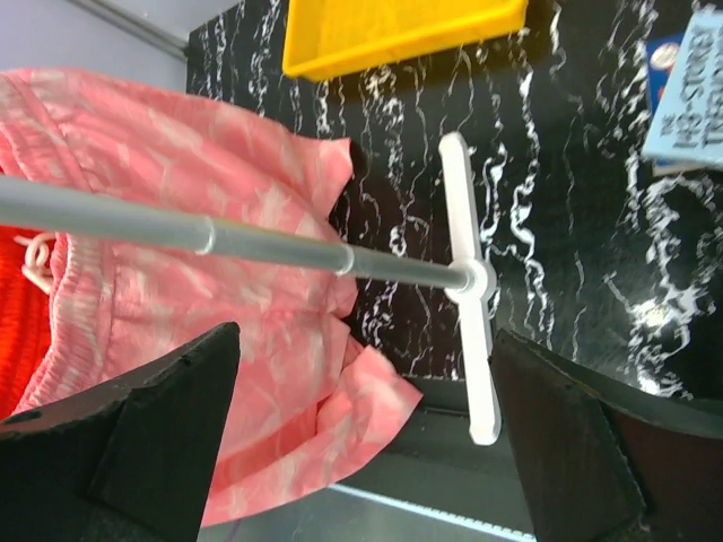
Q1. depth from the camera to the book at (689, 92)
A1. about 39.7 centimeters

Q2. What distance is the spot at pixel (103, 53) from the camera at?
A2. about 87.6 centimeters

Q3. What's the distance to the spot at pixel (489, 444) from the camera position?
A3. about 51.4 centimeters

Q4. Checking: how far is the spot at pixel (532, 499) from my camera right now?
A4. about 11.1 centimeters

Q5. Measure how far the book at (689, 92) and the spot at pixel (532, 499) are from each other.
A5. about 44.1 centimeters

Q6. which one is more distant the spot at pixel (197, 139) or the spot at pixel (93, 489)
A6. the spot at pixel (197, 139)

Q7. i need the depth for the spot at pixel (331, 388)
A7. about 55.2 centimeters

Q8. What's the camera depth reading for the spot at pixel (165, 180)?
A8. about 42.1 centimeters

